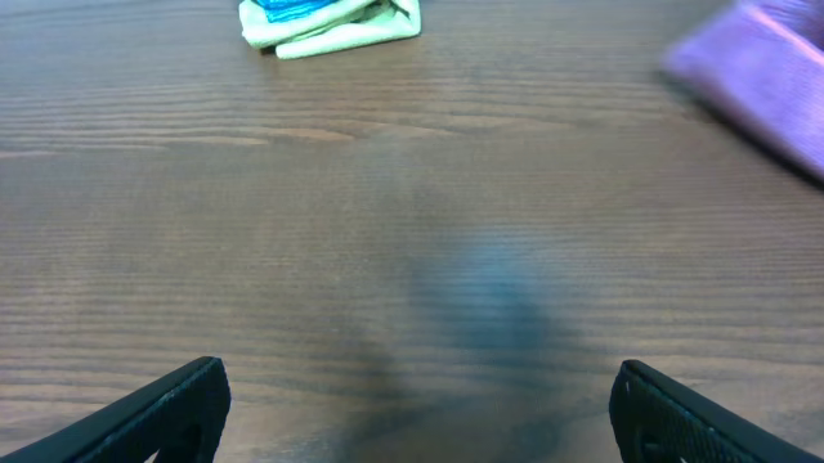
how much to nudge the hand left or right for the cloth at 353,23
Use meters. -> left 0.055
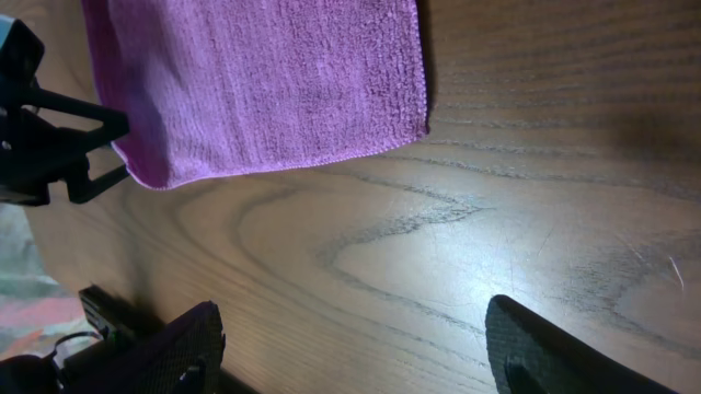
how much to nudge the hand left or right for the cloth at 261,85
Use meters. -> left 0.053
